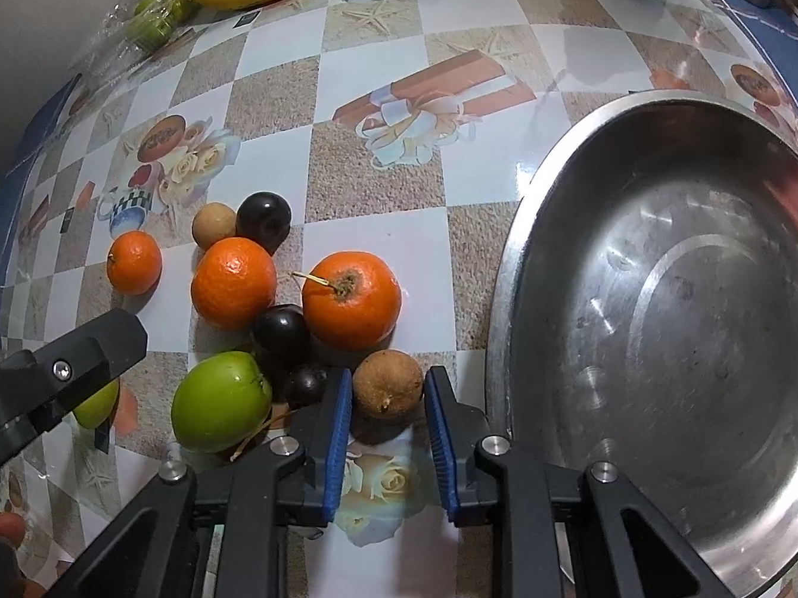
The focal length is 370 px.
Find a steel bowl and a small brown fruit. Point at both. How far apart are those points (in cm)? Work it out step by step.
Steel bowl: pixel (675, 332), depth ≈ 11.6 cm
Small brown fruit: pixel (387, 380), depth ≈ 12.4 cm
Offset across the image ≈ 12.2 cm
Depth offset = 12.4 - 11.6 = 0.8 cm
Distance = sqrt(offset across the image^2 + depth offset^2) = sqrt(12.2^2 + 0.8^2) = 12.2 cm
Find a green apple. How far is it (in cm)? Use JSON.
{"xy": [221, 402], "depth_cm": 12.2}
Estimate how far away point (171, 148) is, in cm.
21.5
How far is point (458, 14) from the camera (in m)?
0.18
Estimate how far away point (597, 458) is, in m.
0.11
